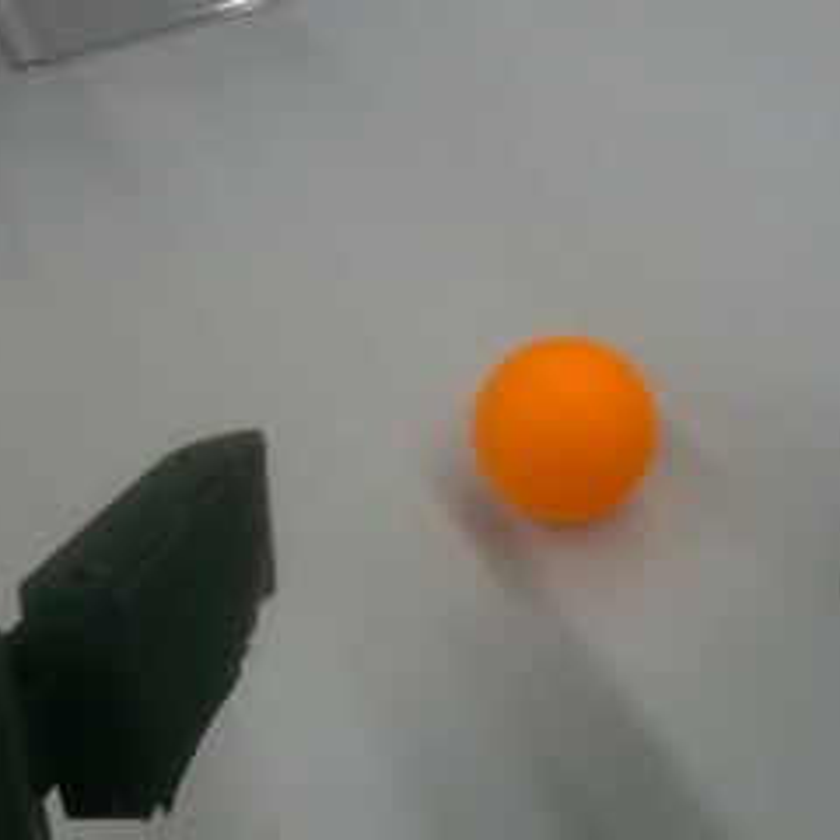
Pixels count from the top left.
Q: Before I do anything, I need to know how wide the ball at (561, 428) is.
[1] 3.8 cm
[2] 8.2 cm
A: [1] 3.8 cm
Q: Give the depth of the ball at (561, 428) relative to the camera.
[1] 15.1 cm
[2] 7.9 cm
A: [1] 15.1 cm
